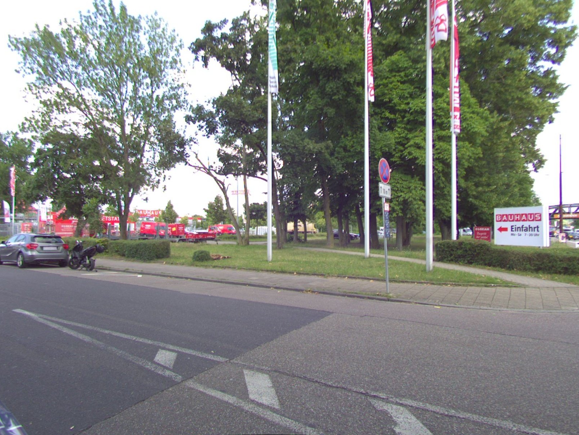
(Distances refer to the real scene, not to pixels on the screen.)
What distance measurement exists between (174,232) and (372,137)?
154ft

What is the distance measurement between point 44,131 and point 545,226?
3371 cm

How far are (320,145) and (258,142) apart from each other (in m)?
3.71

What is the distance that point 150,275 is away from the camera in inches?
496

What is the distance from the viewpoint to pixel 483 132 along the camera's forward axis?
20.2 m

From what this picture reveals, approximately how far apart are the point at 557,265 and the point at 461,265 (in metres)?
3.12

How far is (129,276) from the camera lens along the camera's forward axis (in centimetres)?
1259

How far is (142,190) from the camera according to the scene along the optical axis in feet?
103

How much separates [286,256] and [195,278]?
24.3ft

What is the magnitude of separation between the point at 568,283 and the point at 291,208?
22.4m

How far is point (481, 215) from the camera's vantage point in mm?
23892

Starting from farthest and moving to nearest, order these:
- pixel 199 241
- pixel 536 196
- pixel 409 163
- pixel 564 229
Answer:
pixel 536 196, pixel 564 229, pixel 199 241, pixel 409 163

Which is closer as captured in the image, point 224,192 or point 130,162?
point 224,192

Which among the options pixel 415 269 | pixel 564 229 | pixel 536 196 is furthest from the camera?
pixel 536 196

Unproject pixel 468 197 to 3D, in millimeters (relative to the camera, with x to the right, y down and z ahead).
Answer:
(11541, -1237, 23957)

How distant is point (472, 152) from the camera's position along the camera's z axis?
20504mm

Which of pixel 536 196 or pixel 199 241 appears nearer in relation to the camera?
pixel 199 241

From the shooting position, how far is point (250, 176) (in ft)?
74.0

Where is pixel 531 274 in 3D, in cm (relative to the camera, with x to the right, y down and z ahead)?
(739, 170, 1144)

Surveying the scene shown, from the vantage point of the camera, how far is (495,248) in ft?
43.6

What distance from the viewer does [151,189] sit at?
29868 mm

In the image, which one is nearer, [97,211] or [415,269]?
[415,269]

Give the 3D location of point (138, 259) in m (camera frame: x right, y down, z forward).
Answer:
(-7.14, 1.90, 16.69)
